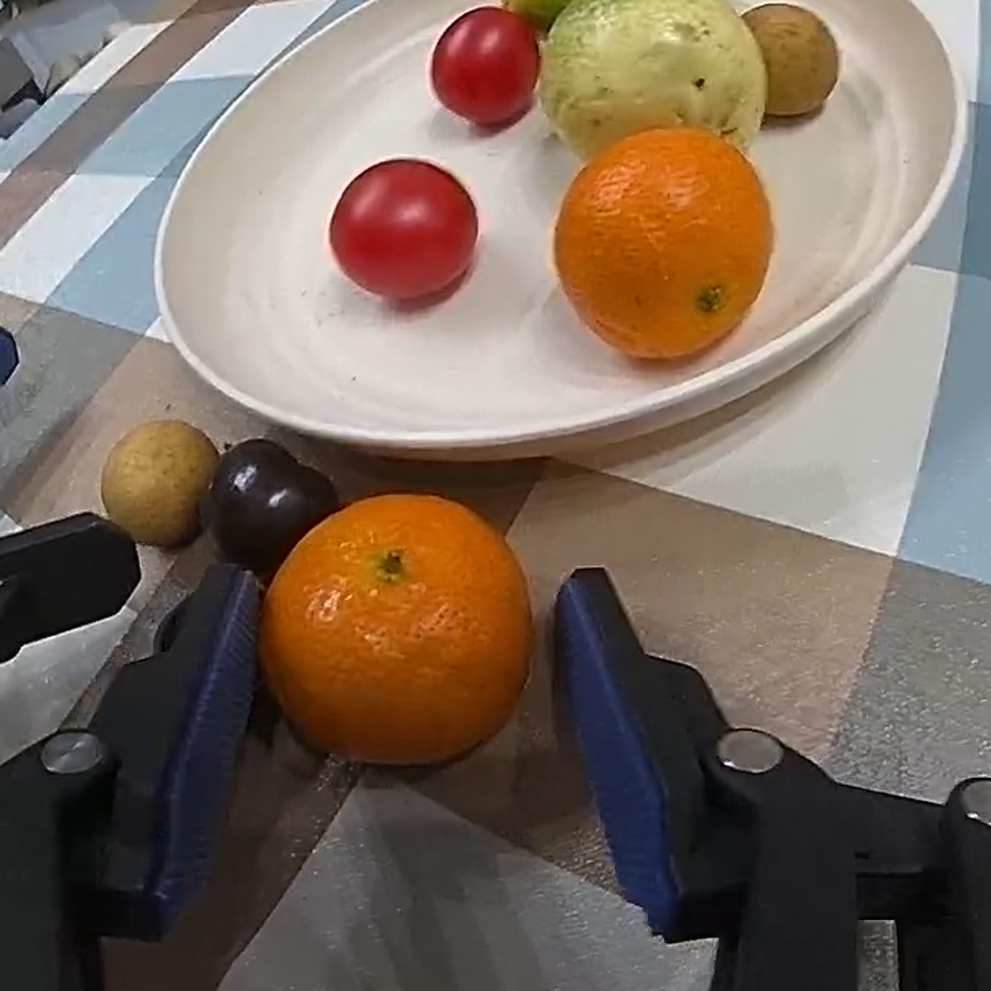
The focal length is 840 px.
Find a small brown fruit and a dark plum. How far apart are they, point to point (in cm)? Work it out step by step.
Small brown fruit: at (789, 59), depth ≈ 17.6 cm
Dark plum: at (267, 507), depth ≈ 15.0 cm
Difference in the image plane ≈ 15.5 cm
Depth difference = 17.6 - 15.0 = 2.6 cm
Straight-line distance = √(difference in the image plane² + depth difference²) = √(15.5² + 2.6²) = 15.7 cm
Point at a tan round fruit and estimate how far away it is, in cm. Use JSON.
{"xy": [160, 481], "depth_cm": 16.9}
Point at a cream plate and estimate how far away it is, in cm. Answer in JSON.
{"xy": [256, 293], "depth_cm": 21.9}
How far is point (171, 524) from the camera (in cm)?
17.1
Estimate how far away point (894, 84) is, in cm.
17.4
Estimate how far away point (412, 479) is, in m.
0.174
